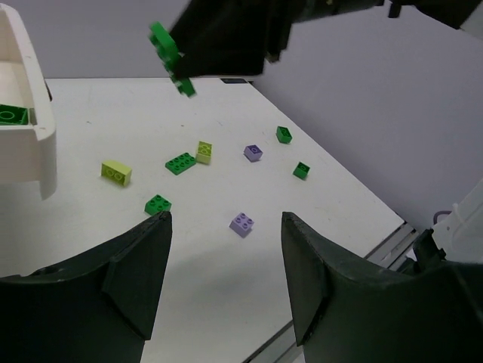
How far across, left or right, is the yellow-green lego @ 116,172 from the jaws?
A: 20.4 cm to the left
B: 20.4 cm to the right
A
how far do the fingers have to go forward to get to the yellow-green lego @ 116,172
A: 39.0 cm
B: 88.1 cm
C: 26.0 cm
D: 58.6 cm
C
